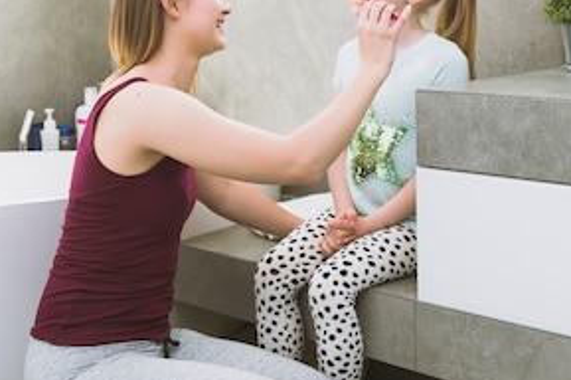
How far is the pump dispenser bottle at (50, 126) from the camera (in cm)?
337.1
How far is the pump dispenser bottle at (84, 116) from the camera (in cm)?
346.1
